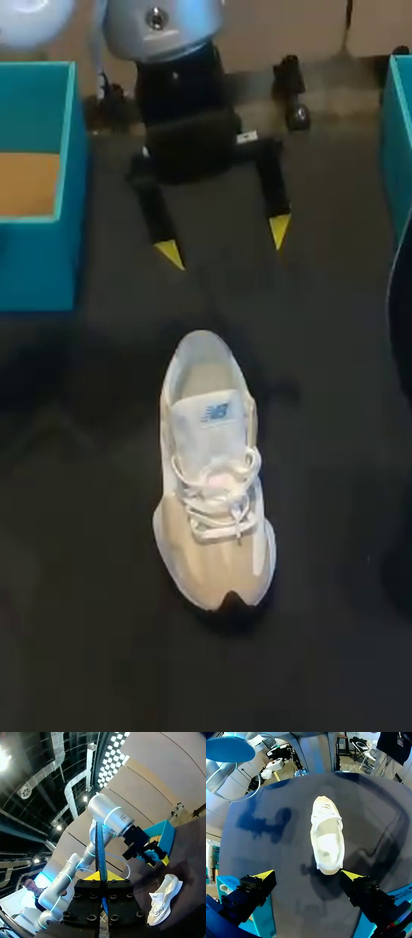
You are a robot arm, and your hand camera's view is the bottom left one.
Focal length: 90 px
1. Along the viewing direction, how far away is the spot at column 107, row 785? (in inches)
78.0 inches.
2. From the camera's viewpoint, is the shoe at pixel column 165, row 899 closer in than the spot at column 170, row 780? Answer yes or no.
Yes.
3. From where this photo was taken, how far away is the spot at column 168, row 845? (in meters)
0.537 meters.
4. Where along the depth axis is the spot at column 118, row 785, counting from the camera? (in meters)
1.942 meters.
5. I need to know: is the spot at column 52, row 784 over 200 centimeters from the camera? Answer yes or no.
Yes.
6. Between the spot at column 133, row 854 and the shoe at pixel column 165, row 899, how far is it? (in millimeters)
270 millimeters.
